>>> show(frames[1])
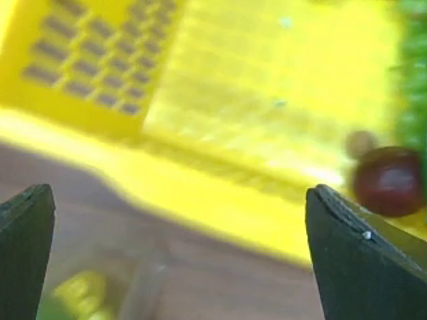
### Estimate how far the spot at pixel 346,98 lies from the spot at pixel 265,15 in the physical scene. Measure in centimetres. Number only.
10.6

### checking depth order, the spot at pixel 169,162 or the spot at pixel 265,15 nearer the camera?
spot at pixel 169,162

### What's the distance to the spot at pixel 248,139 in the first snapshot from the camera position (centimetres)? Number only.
49.0

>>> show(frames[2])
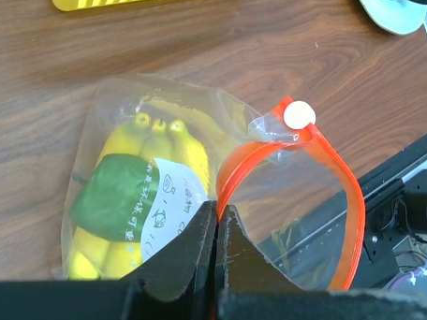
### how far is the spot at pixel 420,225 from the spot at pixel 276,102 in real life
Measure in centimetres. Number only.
27.2

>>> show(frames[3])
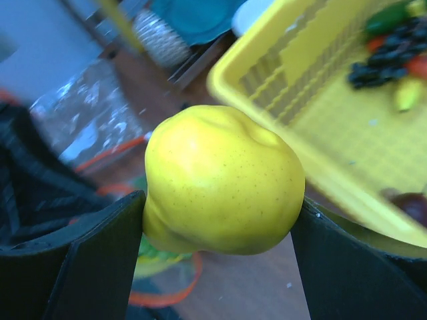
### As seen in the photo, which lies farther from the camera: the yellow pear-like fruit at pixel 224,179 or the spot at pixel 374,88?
spot at pixel 374,88

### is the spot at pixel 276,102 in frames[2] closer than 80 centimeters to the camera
Yep.

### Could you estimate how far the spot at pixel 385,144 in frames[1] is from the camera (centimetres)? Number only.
47.3

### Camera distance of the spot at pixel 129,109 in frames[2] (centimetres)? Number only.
37.3

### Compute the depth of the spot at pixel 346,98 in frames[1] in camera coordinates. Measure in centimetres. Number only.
48.4

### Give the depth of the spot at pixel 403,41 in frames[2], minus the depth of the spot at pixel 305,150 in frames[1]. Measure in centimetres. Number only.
11.9

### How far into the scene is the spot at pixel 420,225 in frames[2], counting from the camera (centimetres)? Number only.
49.7

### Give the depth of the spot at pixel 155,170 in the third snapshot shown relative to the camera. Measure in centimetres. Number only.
11.0

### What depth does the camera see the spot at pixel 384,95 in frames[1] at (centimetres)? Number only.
48.1

